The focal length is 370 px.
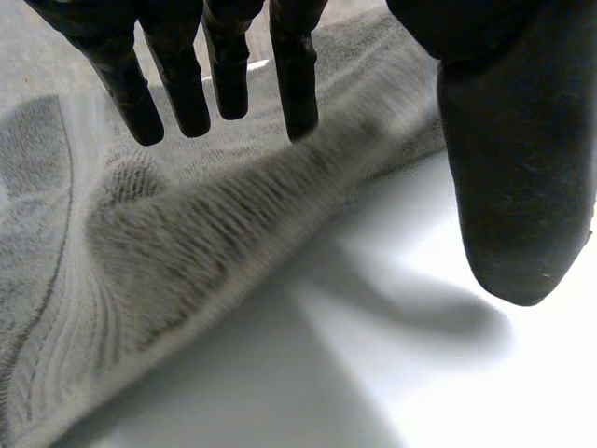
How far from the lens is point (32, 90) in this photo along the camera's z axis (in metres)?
0.545

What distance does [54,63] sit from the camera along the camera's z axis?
54.5cm

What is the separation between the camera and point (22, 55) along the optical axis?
0.525 meters

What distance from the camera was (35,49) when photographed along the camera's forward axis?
529mm

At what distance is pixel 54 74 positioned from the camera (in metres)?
0.549
